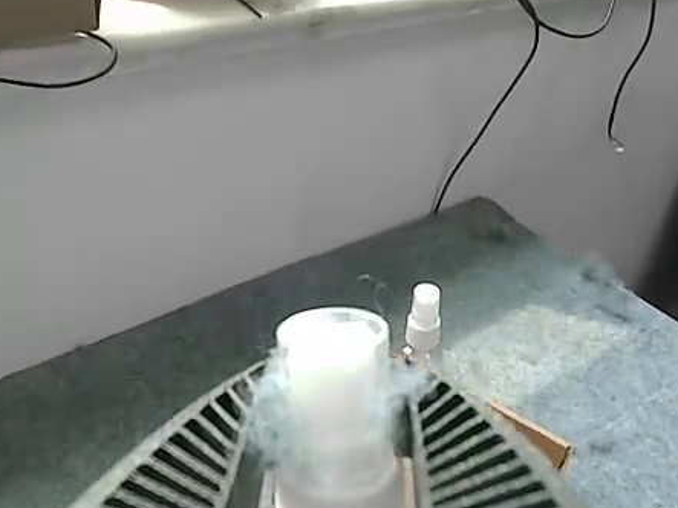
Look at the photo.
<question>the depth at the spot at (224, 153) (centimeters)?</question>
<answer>Approx. 57.7cm</answer>
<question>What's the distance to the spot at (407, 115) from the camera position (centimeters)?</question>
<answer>Approx. 71.3cm</answer>
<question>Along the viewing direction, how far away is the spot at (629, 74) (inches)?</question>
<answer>Approx. 38.5in</answer>
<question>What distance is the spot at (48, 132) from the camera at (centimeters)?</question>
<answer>Approx. 46.3cm</answer>
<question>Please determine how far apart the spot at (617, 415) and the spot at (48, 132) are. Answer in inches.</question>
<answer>Approx. 20.7in</answer>
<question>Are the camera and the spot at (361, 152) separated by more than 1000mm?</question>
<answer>No</answer>
